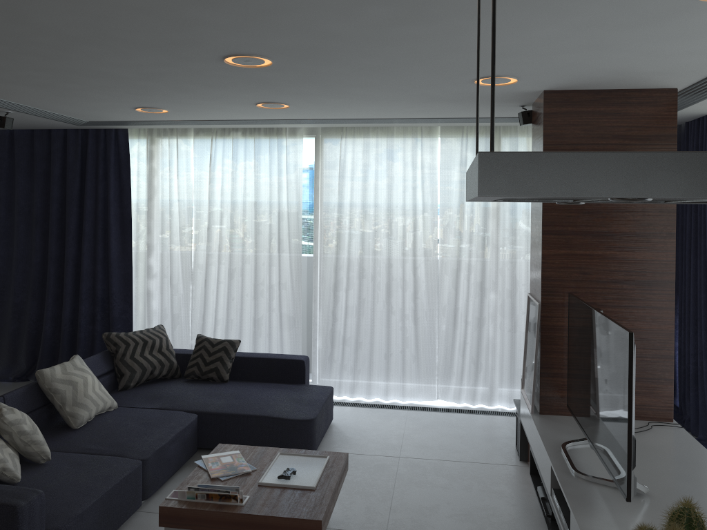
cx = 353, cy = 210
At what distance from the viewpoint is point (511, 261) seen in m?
5.48

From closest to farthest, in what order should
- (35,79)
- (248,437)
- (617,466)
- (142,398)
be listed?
1. (617,466)
2. (35,79)
3. (248,437)
4. (142,398)

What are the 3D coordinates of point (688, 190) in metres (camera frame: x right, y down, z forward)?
(0.42, -0.03, 0.77)

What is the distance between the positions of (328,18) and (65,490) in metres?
2.69

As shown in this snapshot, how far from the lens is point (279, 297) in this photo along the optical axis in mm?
5837

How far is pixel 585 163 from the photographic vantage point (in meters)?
0.79

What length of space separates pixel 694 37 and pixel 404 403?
4034 millimetres

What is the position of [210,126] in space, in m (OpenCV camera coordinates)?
(-1.36, -0.80, 5.77)

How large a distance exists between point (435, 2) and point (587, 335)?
1.97 m

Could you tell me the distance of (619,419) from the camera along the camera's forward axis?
8.66 ft

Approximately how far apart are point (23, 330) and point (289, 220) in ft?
9.83

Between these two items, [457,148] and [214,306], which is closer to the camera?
[457,148]

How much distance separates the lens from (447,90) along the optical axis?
153 inches

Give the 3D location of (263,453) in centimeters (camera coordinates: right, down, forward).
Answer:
(-53, 143, 359)

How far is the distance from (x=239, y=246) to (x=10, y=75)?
2772 millimetres

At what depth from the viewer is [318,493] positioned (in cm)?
309

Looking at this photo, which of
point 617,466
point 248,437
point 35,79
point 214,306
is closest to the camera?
point 617,466

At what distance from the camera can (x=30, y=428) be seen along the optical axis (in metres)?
3.46

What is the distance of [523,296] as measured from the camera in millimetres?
5523

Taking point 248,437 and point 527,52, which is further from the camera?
point 248,437

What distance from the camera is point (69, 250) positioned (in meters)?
6.07

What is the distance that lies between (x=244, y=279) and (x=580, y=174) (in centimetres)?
536
